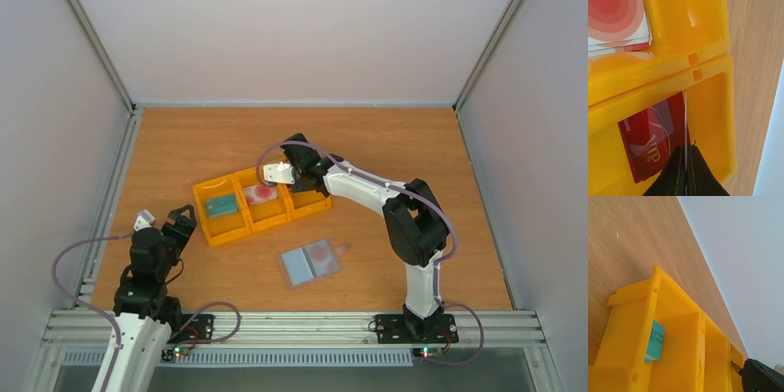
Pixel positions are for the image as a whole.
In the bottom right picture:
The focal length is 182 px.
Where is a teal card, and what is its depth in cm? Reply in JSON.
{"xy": [655, 341], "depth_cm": 26.8}
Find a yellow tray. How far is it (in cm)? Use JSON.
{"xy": [631, 349], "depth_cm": 17.1}
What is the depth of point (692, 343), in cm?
25.5
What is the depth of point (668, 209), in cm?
43.5
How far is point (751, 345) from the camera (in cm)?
81.8
